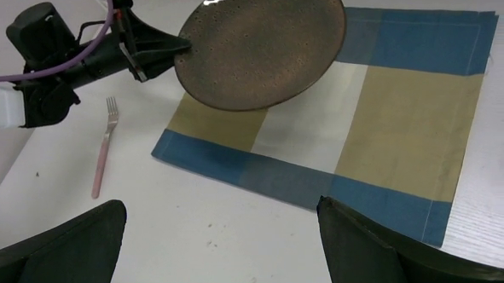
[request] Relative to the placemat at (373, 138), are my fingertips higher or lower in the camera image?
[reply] lower
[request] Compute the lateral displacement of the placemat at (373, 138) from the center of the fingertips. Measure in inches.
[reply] 8.2 to the right
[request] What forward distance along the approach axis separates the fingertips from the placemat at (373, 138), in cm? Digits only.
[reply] 25.3
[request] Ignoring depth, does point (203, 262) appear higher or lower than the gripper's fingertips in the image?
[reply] lower
